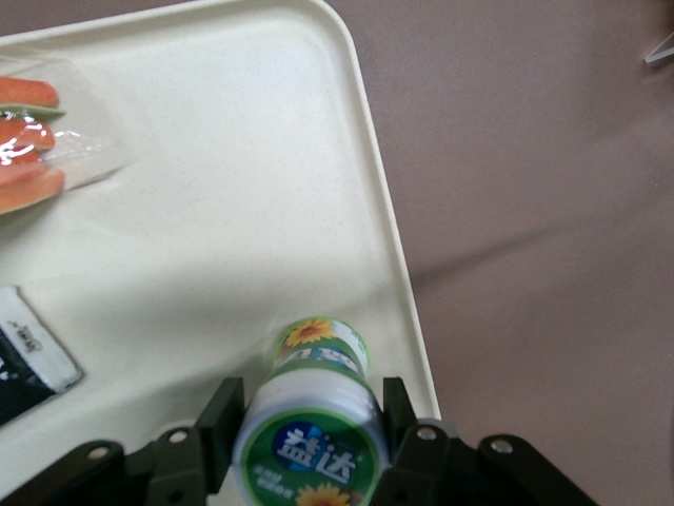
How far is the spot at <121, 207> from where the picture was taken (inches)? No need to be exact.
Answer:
~8 inches
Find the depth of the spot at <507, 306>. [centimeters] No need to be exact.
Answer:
~23 centimeters
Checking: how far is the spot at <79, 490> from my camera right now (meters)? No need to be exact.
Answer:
~0.09 meters
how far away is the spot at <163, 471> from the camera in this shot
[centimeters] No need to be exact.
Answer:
~9 centimeters
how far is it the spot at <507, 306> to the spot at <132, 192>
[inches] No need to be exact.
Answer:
~8 inches
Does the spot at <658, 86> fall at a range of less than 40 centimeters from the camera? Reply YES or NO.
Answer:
YES
